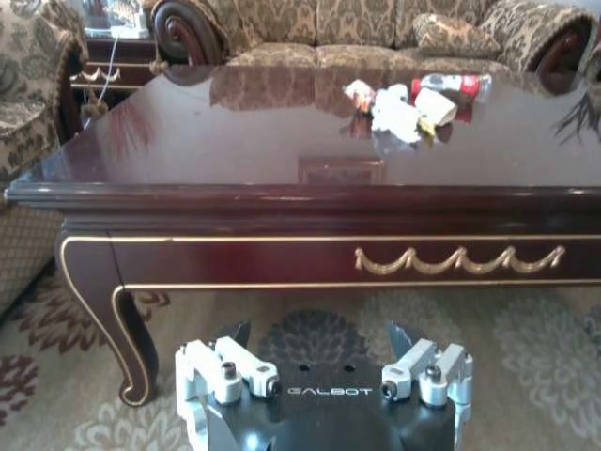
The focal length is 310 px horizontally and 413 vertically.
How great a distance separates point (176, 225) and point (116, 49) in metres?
1.519

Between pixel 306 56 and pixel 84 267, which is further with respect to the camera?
pixel 306 56

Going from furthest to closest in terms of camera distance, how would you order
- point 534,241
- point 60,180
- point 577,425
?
point 577,425 → point 534,241 → point 60,180

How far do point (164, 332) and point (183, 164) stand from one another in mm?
556

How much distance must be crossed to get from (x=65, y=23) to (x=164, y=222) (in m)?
1.000

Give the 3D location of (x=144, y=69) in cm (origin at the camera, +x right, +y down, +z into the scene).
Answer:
(-90.8, -68.0, 173.6)

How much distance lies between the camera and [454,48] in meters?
1.754

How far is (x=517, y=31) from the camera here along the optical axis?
1.735m

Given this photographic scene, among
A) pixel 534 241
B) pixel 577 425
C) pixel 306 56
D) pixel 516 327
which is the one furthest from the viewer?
pixel 306 56

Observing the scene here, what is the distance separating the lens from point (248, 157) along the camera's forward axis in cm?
66.1

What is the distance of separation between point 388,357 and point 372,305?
0.585ft

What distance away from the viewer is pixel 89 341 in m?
0.974

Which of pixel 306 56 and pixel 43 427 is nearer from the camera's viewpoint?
pixel 43 427

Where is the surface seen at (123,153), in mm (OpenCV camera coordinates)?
(-386, -120, 654)

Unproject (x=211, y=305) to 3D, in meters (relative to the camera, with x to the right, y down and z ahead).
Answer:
(-0.327, 0.206, 1.090)

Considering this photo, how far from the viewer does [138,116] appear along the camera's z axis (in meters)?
0.795

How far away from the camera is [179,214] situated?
24.30 inches

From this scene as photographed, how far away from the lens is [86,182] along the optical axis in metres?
0.573

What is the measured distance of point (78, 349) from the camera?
37.46 inches

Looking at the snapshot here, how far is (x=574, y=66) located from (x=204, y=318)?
6.988 ft

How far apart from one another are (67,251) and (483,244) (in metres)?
0.909

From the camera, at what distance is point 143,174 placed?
601 millimetres

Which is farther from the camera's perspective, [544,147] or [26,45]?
[26,45]
